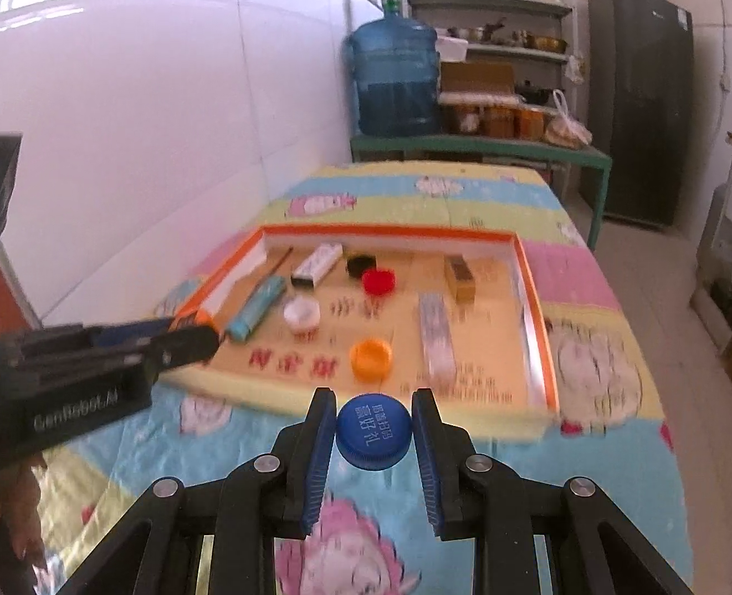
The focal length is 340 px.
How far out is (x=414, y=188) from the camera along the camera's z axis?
565 mm

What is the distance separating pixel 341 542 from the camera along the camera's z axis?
0.146m

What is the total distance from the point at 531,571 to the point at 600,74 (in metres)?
2.229

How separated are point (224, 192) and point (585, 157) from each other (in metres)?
0.948

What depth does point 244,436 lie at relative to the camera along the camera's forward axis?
206mm

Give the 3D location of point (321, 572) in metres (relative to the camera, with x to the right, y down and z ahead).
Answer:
(-0.024, 0.140, 0.132)

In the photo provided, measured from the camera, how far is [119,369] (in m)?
0.088

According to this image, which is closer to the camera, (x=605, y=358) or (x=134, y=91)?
(x=605, y=358)

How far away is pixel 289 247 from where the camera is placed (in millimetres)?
410

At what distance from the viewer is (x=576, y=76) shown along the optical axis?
1.327 m

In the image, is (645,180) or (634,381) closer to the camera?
(634,381)

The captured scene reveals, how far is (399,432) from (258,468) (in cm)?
5.9

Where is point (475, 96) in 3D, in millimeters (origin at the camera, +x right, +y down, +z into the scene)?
(329, -617, 878)

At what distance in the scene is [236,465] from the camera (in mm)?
188

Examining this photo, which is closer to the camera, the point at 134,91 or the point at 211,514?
the point at 211,514

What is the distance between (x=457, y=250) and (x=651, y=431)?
0.264 meters

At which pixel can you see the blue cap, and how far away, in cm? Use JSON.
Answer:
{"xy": [373, 432], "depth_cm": 11.7}

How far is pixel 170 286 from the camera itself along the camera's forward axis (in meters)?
0.383
